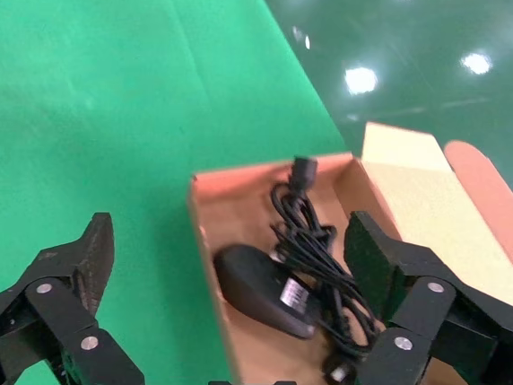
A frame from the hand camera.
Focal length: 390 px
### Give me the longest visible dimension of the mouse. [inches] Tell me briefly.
It measures roughly 4.0 inches.

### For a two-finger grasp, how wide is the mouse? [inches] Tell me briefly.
I'd say 2.0 inches.

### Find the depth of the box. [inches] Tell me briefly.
It's about 14.6 inches away.

